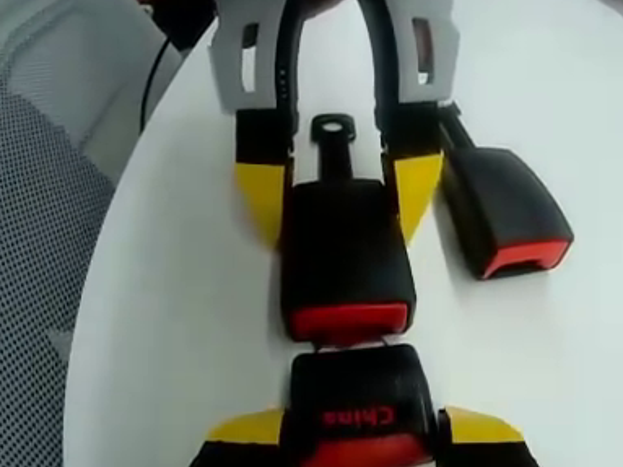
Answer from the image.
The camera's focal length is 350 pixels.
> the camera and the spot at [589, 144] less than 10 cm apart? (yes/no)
no
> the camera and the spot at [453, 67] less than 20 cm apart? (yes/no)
yes
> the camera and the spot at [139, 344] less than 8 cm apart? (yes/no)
no
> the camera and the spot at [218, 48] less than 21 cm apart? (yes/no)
yes
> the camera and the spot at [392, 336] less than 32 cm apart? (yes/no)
yes
